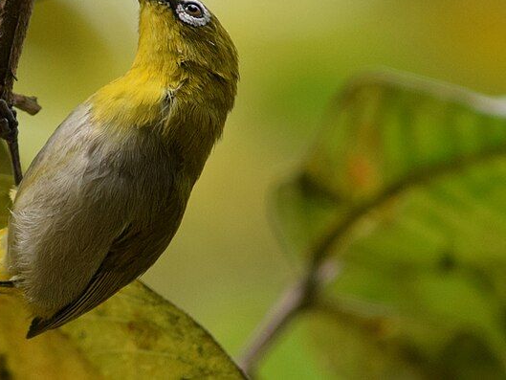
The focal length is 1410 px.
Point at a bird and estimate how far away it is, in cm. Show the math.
Location: (110, 169)
Opposite edges: (27, 336), (216, 17)
Apparent size = sqrt((216 - 27)^2 + (336 - 17)^2) = 371 px
Real size: about 7.1 cm
Depth = focal length * real size / apparent size = 1410 * 7.1 / 371 = 27.0 cm
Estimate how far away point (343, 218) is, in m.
0.355
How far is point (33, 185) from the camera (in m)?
0.269
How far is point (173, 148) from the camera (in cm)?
27.7
